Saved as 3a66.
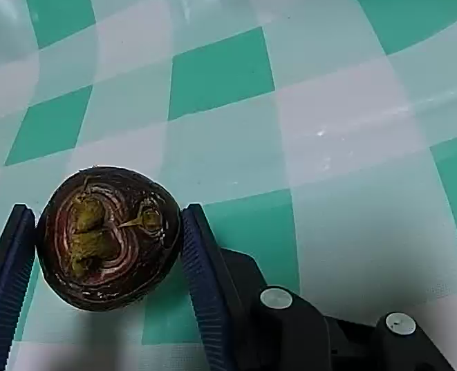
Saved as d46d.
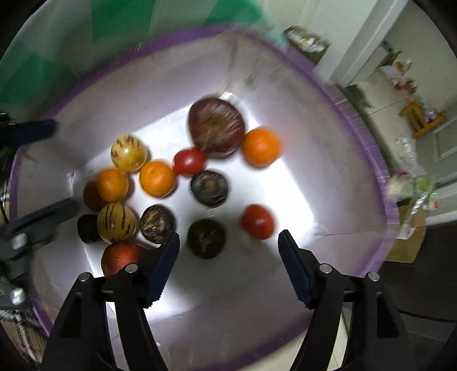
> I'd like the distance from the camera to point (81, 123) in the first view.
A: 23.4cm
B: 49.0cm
A
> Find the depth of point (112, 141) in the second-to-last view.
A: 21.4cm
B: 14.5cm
A
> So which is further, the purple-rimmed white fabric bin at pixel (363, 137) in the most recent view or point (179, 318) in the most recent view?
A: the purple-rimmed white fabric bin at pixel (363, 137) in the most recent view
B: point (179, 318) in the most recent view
B
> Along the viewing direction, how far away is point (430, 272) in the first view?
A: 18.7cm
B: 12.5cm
B
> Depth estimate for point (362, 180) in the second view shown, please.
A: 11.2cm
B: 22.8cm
A
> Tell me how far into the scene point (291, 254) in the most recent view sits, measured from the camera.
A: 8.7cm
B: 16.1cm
A
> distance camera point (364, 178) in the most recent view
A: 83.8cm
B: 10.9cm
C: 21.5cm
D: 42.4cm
B
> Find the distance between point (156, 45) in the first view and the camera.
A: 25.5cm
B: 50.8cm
A
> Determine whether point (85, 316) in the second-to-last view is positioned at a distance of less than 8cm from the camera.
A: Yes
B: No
B
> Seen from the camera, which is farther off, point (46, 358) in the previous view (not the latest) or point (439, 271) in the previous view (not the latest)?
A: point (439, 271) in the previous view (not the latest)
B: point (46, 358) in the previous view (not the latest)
B
